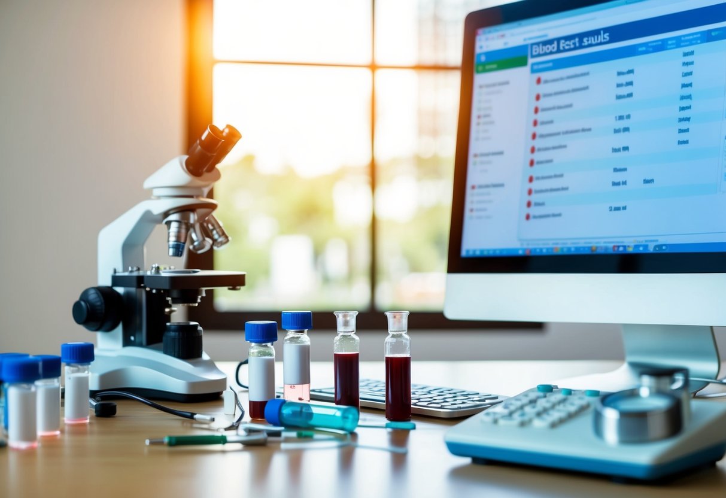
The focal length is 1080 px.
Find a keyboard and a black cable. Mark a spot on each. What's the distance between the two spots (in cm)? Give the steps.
Keyboard: pixel (422, 399), depth ≈ 116.4 cm
Black cable: pixel (153, 405), depth ≈ 117.9 cm
Offset across the image ≈ 29.1 cm
Depth offset = 117.9 - 116.4 = 1.5 cm
Total distance = √(offset across the image² + depth offset²) = √(29.1² + 1.5²) = 29.1 cm
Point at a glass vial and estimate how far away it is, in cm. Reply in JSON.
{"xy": [397, 368], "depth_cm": 108.8}
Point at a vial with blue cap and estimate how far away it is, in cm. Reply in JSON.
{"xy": [261, 364], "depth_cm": 111.9}
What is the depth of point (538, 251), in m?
1.29
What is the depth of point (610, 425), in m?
0.87
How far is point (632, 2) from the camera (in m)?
1.23
